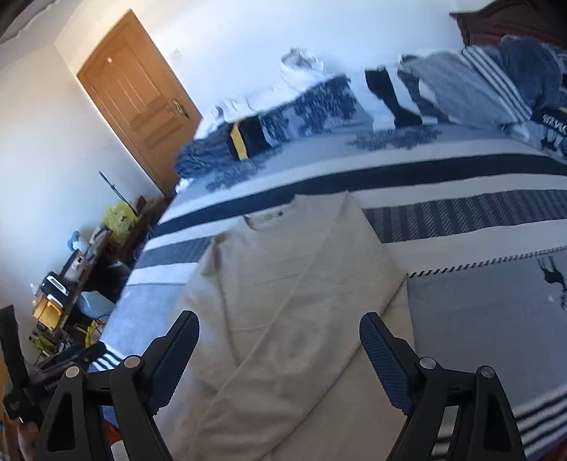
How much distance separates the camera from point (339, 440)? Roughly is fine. 19 centimetres
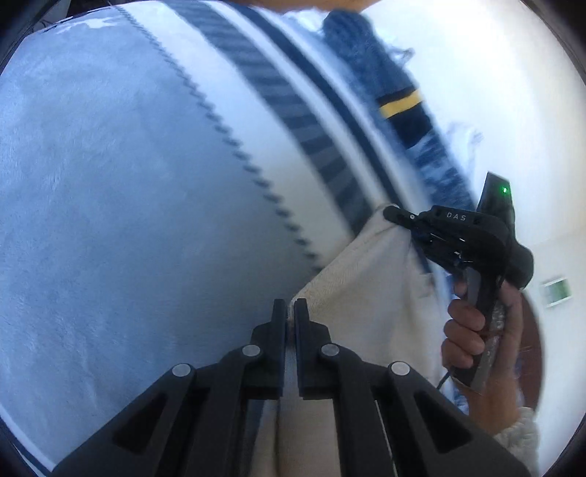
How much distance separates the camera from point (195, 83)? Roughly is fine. 16 centimetres
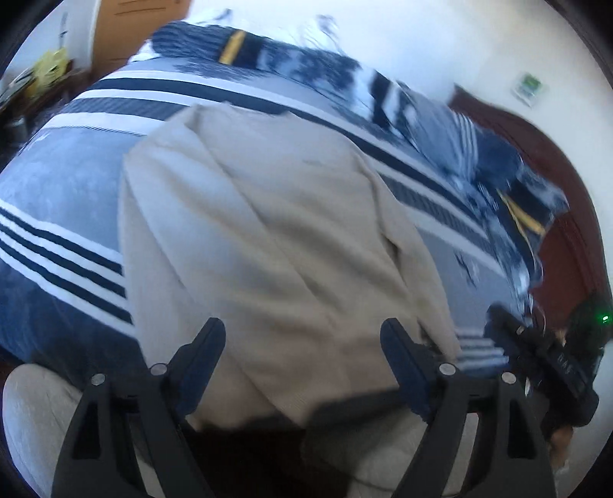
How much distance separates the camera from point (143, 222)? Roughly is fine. 25 centimetres
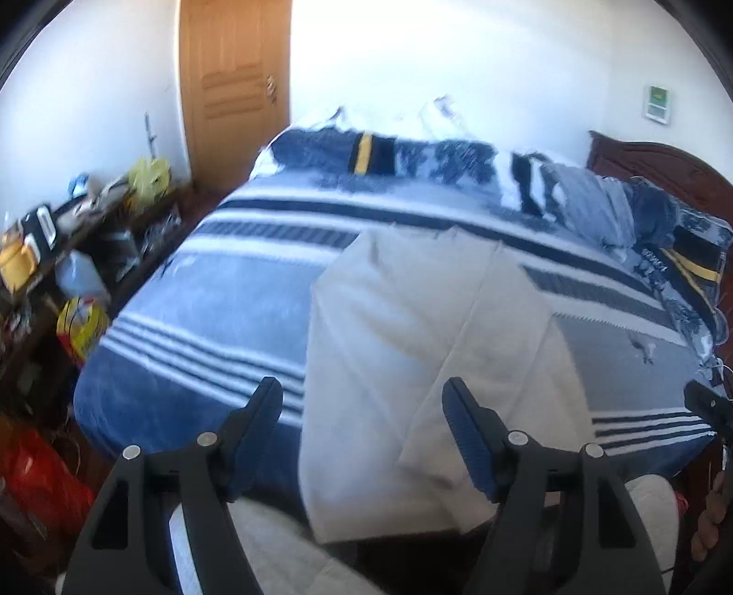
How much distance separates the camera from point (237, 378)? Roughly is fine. 35 centimetres
